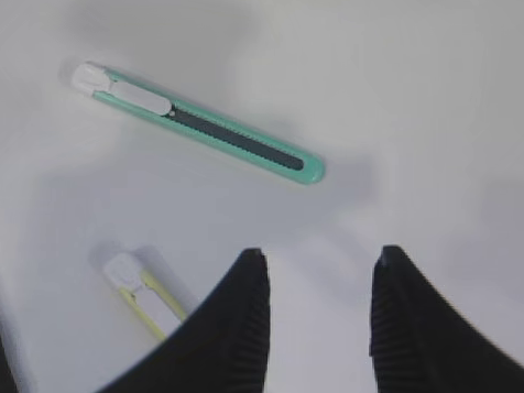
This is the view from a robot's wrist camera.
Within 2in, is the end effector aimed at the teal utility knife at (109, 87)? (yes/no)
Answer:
No
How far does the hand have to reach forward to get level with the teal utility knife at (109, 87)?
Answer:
It's 15.3cm.
